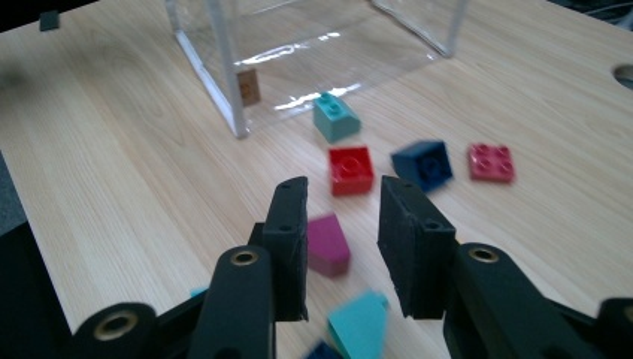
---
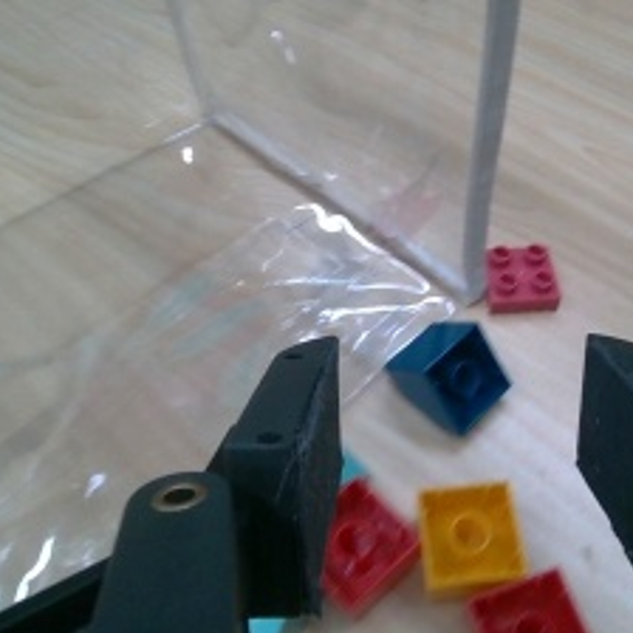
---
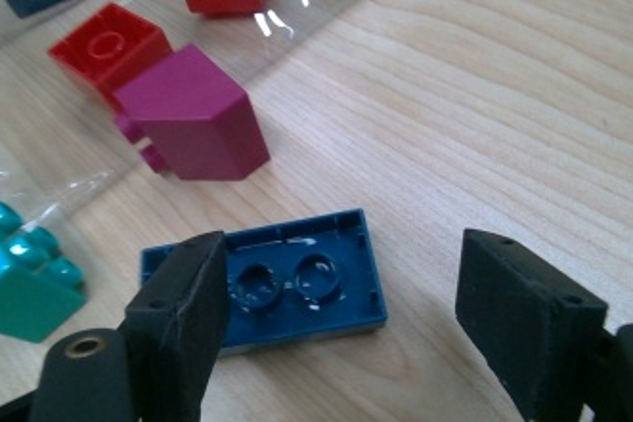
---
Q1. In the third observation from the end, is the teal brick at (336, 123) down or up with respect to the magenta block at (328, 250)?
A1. up

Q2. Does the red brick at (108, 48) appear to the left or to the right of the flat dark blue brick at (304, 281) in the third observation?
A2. left

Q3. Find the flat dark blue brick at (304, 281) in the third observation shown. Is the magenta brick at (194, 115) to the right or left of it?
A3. left

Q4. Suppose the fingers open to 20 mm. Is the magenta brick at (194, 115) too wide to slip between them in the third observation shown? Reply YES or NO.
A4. YES

